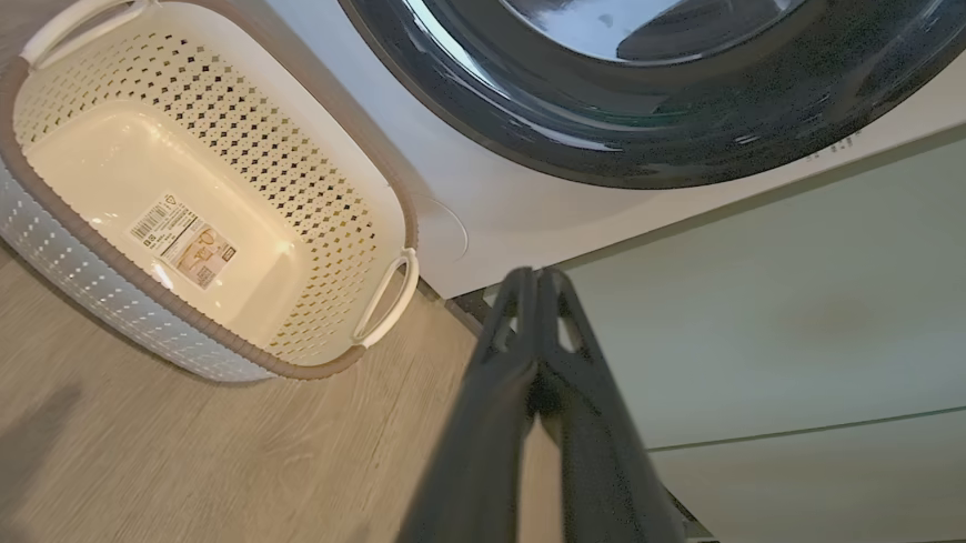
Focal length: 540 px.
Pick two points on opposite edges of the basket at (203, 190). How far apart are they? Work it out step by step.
True span: about 23.4 cm
Edges: (87, 307), (305, 89)
Apparent span = sqrt((305 - 87)^2 + (307 - 89)^2) = 308 px
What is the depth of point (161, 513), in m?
0.40
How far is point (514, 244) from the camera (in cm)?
59.6
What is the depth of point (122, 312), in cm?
36.4
